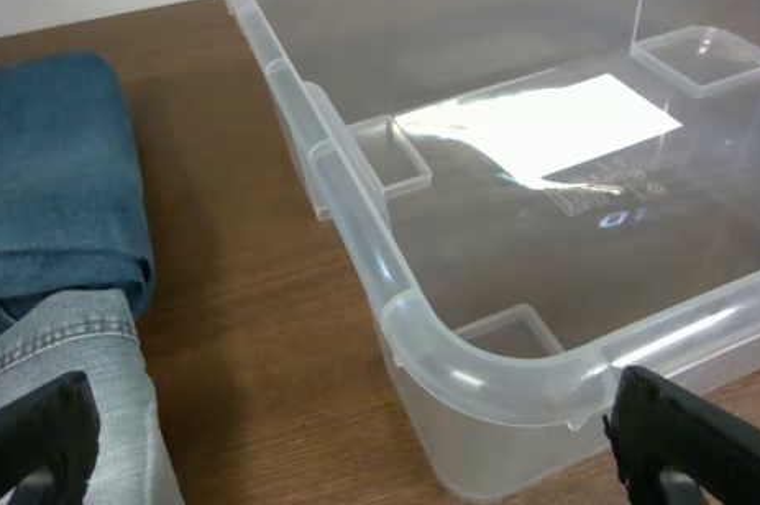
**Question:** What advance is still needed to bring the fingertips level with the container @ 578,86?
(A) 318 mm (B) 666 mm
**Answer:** (A) 318 mm

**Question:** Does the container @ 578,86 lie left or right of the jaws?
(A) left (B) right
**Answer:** (B) right

